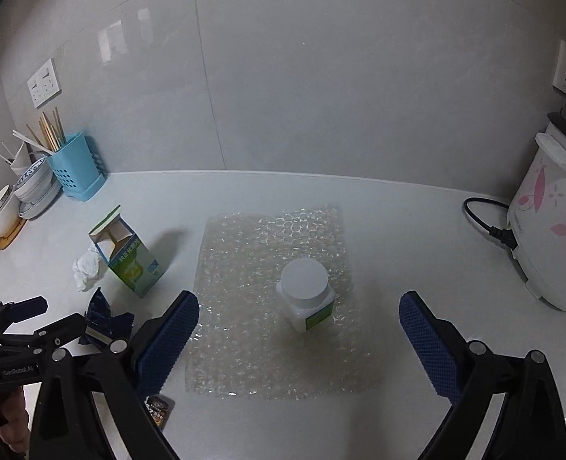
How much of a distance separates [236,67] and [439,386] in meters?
0.363

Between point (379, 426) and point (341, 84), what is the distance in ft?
1.232

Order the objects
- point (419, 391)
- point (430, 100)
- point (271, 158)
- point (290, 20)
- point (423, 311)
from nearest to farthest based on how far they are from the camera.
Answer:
point (423, 311)
point (419, 391)
point (290, 20)
point (430, 100)
point (271, 158)

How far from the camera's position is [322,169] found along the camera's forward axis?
37.9 centimetres

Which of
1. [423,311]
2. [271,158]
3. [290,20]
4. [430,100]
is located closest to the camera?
[423,311]

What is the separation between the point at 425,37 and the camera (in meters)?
0.191

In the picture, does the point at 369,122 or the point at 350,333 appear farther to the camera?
the point at 369,122

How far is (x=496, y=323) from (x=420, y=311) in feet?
0.773

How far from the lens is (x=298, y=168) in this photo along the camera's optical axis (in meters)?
0.387

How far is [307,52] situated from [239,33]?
3.58 inches

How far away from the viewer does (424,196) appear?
340mm

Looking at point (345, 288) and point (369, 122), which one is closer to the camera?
point (345, 288)

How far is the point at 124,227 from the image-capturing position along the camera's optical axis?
0.240 meters

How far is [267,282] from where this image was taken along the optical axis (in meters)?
0.266

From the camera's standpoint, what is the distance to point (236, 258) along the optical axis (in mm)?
291

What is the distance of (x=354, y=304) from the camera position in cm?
23.9

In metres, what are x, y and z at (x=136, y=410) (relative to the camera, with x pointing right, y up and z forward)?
(-0.037, -0.044, 0.042)

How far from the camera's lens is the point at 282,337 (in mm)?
224

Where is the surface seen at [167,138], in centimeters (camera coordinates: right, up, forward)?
(-20.4, 15.7, 38.3)

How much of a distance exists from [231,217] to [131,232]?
0.138 metres

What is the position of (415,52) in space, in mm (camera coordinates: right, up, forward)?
(154, 213, 211)

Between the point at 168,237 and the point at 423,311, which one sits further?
the point at 168,237

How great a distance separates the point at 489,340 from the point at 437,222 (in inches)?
7.08
